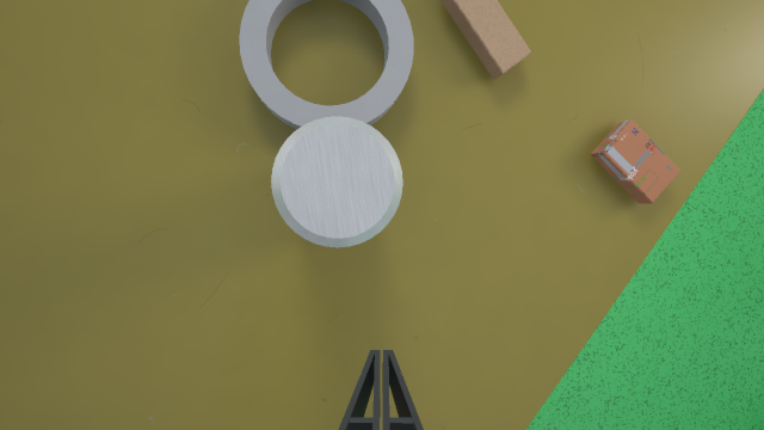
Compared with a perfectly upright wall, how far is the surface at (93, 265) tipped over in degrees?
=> around 90°
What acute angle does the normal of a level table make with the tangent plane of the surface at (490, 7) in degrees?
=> around 90°
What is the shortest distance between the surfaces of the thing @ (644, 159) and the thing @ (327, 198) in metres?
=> around 0.156 metres
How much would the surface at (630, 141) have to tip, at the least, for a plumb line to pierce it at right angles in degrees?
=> around 0°
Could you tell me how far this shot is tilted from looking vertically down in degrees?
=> around 6°
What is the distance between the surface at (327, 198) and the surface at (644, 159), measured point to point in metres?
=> around 0.247 metres
